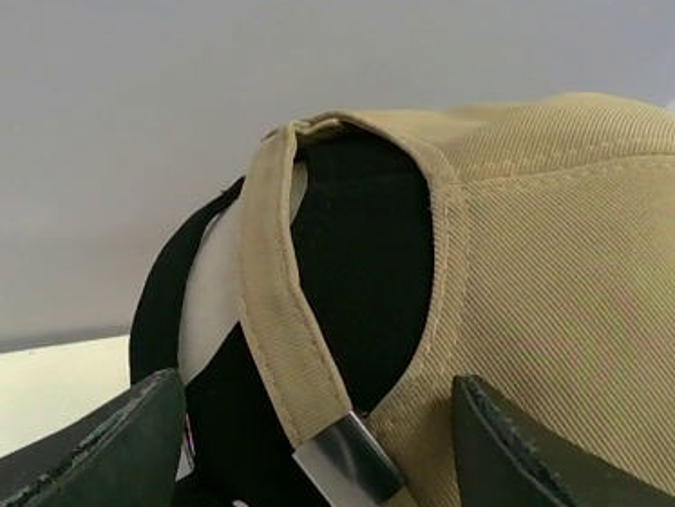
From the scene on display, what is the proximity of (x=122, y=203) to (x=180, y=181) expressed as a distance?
4.4 centimetres

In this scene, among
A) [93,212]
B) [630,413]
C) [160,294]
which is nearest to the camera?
[630,413]

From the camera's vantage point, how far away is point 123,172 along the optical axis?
1.567 feet

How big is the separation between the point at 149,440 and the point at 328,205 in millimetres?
74

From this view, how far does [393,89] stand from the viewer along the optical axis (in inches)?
22.11

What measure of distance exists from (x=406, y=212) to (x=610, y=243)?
4.6cm

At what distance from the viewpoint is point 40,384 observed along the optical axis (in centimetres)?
56.6

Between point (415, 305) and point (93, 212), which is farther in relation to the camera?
point (93, 212)

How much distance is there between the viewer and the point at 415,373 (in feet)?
0.497

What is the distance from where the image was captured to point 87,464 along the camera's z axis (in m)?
0.093

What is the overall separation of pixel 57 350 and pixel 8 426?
8.5 centimetres

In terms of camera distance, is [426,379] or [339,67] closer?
[426,379]

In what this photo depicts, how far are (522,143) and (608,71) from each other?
2.074 feet

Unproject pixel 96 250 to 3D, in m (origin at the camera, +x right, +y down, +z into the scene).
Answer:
(-0.180, -0.002, 0.534)

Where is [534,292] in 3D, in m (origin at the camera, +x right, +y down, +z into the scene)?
(0.043, 0.009, 0.154)

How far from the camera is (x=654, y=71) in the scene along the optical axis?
79.6 cm

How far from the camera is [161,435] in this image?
128 mm

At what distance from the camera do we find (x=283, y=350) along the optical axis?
0.160 m

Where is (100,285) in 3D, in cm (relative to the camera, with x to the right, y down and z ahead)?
(-19.2, 2.6, 57.7)

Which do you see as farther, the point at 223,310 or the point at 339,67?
the point at 339,67

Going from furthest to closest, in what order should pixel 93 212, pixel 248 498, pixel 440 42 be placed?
pixel 440 42 → pixel 93 212 → pixel 248 498

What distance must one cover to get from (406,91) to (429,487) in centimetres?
46.0

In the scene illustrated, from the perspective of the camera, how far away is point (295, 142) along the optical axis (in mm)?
186
